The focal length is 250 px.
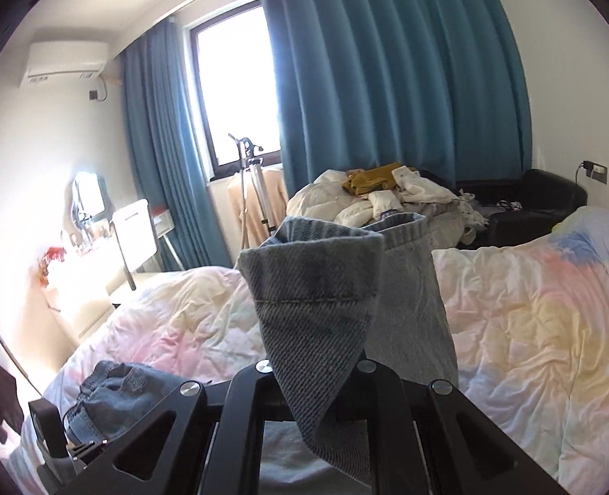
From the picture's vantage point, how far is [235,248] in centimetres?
189.4

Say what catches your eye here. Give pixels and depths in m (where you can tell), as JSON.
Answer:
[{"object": "black sofa", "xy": [542, 199]}, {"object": "tripod stand", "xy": [259, 188], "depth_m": 1.352}]

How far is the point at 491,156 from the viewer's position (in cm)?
120.9

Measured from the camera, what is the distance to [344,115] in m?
1.326

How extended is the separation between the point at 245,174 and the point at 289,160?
0.288m

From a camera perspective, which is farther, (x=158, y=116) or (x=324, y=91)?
(x=158, y=116)

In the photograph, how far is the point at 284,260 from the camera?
0.232 feet

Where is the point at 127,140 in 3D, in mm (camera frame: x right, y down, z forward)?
(-1539, -931, 1595)

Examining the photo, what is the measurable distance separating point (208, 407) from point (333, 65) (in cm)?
161.2

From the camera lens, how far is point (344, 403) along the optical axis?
0.067 m

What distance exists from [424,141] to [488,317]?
1.240m

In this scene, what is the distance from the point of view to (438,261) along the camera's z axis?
22.62 inches

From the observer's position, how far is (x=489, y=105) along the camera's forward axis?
1.062 meters

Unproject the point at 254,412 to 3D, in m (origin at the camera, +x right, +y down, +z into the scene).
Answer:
(-0.014, 0.045, 0.057)

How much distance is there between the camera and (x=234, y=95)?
61.12 inches

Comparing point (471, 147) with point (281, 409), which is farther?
point (471, 147)

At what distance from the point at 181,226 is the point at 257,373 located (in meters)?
2.016
